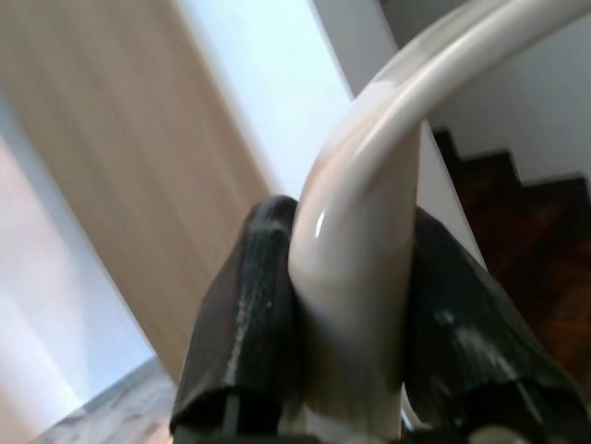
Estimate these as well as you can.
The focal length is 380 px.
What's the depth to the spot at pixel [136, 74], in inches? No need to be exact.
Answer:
roughly 33 inches
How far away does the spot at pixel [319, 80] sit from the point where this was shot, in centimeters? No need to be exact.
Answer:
roughly 66 centimeters
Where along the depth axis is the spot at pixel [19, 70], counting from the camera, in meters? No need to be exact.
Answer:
roughly 0.77 meters
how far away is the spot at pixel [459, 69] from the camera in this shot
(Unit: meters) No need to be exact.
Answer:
roughly 0.07 meters
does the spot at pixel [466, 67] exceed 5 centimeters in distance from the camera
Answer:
yes
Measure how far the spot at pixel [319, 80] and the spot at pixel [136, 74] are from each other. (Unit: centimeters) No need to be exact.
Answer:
roughly 44 centimeters
